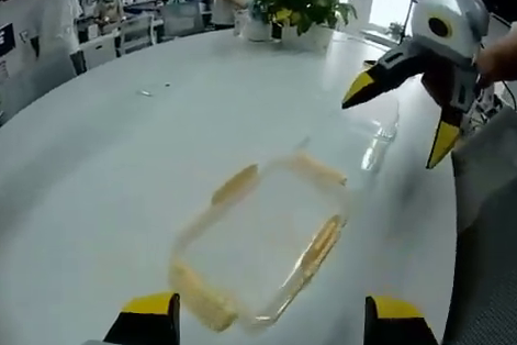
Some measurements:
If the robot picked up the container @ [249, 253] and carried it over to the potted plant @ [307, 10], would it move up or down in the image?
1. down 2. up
2.
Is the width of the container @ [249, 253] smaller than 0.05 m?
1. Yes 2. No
2.
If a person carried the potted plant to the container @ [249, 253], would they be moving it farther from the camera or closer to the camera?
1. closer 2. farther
1.
